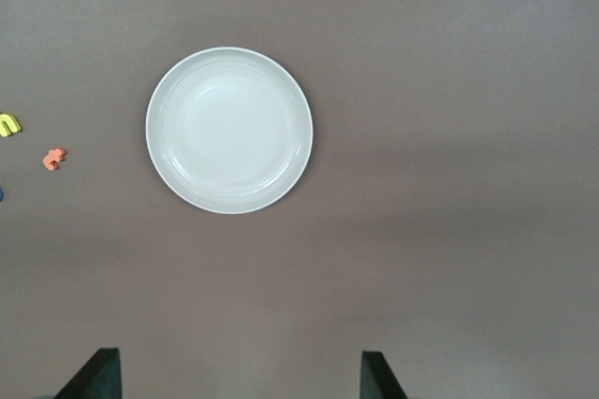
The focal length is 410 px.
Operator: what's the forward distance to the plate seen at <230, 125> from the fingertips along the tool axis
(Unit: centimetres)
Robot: About 35.6 cm.
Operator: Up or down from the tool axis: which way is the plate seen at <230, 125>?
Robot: It's up in the gripper's frame.
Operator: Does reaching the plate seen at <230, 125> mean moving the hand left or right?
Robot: Left, as far as I can tell.
